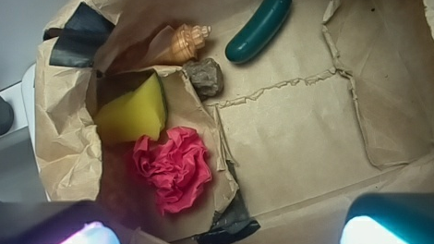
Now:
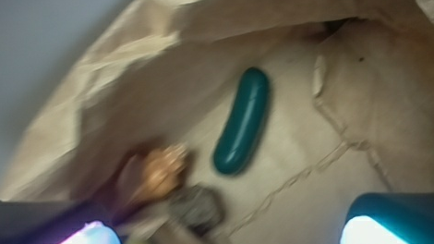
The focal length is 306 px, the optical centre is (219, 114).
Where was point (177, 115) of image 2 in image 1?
[210, 8]
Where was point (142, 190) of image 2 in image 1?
[167, 52]
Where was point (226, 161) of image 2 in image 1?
[236, 49]
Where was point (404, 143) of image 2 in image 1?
[381, 85]
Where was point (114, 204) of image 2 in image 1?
[143, 59]
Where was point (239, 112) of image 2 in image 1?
[259, 17]
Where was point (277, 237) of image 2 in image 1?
[256, 121]
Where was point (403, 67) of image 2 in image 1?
[404, 25]
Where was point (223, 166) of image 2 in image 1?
[232, 54]
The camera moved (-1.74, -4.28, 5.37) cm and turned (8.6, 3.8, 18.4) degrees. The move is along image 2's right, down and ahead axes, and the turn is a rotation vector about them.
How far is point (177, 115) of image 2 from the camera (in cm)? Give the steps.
Same point in image 1: (210, 8)
Lens distortion: small
With the camera's turn undone = (210, 8) rotated by (-8.6, -3.8, -18.4) degrees = (166, 67)
Disparity in y = 67 - 115 = -48 px
Pixels from centre = 67 - 114 = -47 px
Depth = (focal length * move down - pixels from centre * move ahead) / disparity = (306 * (-4.28) - (-47) * 5.37) / (-48) = (-1309.68 - (-252.39)) / (-48) = -1057.29 / (-48) = 22.0 cm
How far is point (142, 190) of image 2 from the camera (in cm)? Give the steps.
Same point in image 1: (167, 52)
Lens distortion: small
With the camera's turn undone = (167, 52) rotated by (-8.6, -3.8, -18.4) degrees = (137, 120)
Disparity in y = 120 - 190 = -70 px
Pixels from centre = 120 - 114 = 6 px
Depth = (focal length * move down - pixels from centre * move ahead) / disparity = (306 * (-4.28) - 6 * 5.37) / (-70) = (-1309.68 - 32.22) / (-70) = -1341.9 / (-70) = 19.2 cm
